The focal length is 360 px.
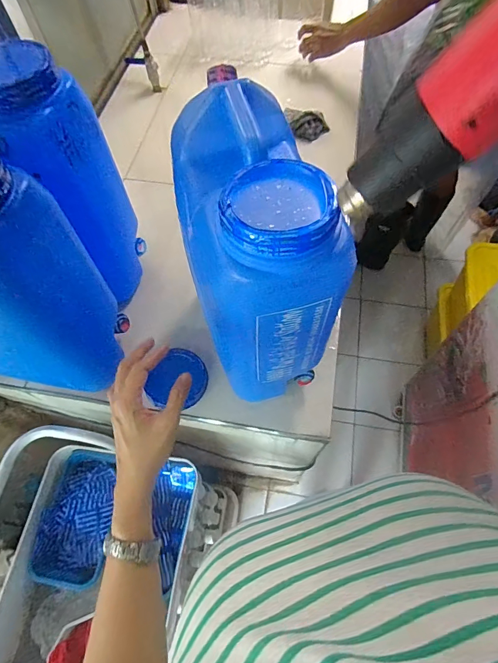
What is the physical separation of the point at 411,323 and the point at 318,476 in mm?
906

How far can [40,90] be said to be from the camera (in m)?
0.48

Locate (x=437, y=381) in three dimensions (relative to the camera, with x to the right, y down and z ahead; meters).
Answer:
(0.617, 0.169, 1.167)

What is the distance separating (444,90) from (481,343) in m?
0.87

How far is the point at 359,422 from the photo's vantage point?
1.50 m

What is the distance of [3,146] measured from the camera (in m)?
0.50

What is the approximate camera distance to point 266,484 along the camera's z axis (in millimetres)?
1414

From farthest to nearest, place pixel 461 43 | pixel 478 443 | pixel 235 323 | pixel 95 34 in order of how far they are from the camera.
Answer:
1. pixel 95 34
2. pixel 478 443
3. pixel 235 323
4. pixel 461 43

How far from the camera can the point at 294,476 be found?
1401 millimetres

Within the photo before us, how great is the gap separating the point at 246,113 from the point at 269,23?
48.12 inches

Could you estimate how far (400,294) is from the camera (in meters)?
2.04

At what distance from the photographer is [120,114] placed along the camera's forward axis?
122.0 centimetres

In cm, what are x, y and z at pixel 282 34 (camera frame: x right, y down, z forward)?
(12.2, -104.4, 134.0)

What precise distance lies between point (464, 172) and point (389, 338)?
103.5cm

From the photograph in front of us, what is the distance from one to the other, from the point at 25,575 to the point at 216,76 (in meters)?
0.86

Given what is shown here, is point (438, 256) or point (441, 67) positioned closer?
point (441, 67)

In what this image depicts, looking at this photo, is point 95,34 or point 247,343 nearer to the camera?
point 247,343

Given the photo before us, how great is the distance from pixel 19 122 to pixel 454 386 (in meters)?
1.13

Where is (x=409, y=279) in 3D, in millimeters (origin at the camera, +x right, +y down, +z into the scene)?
(884, -277, 2003)

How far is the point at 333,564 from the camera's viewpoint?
0.25 metres

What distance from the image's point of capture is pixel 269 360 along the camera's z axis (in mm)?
513

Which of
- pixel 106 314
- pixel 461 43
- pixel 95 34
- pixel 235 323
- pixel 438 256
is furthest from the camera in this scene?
pixel 438 256
